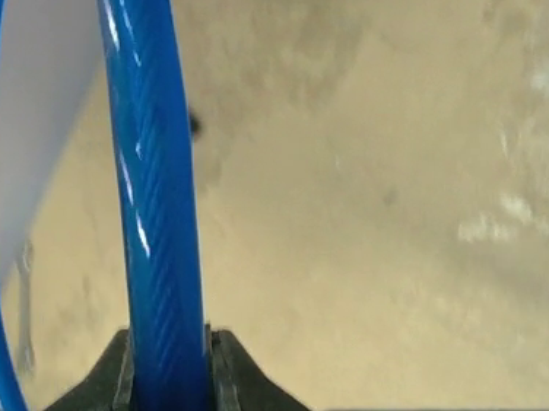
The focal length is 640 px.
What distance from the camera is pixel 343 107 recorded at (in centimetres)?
46.1

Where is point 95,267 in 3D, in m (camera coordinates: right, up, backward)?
(-0.185, -0.064, -0.638)

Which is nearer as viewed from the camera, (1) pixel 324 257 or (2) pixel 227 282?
(1) pixel 324 257

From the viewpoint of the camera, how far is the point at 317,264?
43.9 cm

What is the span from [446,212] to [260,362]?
6.48 inches

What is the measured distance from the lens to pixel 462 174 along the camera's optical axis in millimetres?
384

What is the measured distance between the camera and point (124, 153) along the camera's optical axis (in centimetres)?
10.3

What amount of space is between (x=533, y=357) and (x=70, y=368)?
44.8 cm

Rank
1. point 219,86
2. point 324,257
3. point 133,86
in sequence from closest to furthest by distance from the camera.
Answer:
point 133,86 < point 324,257 < point 219,86

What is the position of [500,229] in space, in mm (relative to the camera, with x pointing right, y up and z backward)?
(119, -13, -359)

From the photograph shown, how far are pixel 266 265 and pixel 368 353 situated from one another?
4.30 inches

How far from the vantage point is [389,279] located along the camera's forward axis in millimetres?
398

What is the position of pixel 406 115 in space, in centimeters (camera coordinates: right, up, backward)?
(8.3, 5.8, -42.2)

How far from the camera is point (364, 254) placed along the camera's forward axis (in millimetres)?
415

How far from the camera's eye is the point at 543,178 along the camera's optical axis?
13.81 inches

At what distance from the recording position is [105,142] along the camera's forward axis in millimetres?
694

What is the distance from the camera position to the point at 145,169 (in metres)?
0.102

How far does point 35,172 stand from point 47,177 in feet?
0.055

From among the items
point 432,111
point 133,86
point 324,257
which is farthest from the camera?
point 324,257

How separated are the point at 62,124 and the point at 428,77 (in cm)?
50.5

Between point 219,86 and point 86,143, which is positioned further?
point 86,143

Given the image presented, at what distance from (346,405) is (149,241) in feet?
1.041

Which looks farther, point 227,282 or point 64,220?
point 64,220
